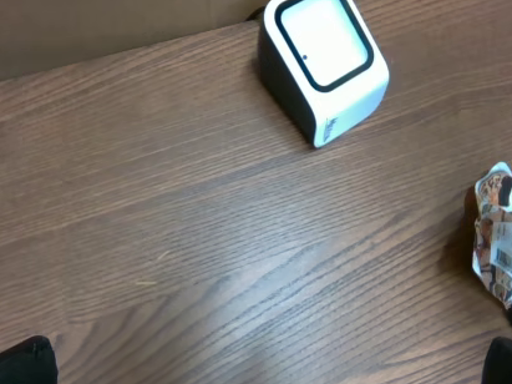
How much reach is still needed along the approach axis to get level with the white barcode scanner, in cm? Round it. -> 30
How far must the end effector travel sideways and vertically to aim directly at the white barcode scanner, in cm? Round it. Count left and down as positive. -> [-5, -3]
